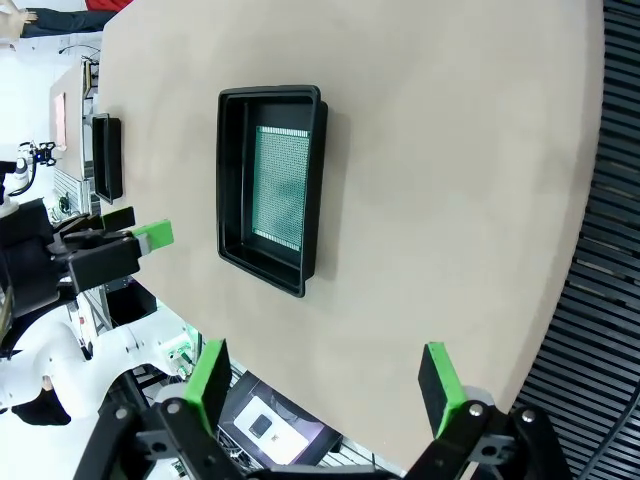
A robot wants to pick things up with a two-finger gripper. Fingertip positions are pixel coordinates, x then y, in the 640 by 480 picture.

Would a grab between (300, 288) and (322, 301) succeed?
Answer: No

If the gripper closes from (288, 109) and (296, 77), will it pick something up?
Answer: Yes

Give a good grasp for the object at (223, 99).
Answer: [[298, 179], [345, 194]]

